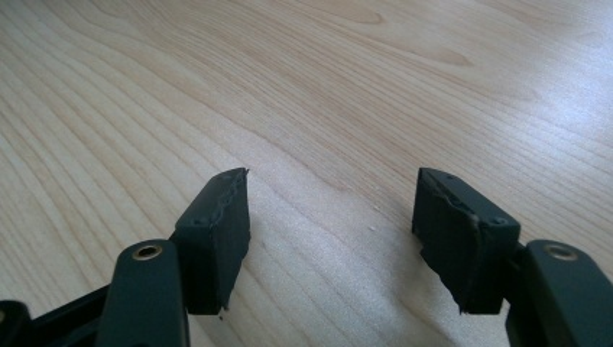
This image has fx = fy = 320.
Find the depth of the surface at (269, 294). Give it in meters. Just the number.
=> 0.099
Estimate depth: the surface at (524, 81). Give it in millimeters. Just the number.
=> 145
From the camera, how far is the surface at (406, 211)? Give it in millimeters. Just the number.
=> 112
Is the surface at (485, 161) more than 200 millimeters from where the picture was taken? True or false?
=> False.
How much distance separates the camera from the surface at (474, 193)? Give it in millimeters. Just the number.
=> 74
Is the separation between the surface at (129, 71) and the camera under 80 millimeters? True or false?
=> False.
